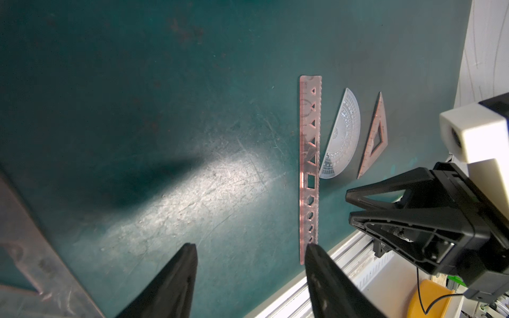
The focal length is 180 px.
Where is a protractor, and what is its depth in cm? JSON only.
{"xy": [342, 137], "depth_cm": 22.4}
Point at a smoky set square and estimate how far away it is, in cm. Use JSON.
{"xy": [375, 135], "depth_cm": 26.5}
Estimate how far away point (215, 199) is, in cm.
14.9
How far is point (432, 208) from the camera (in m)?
0.159
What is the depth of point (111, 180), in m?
0.110
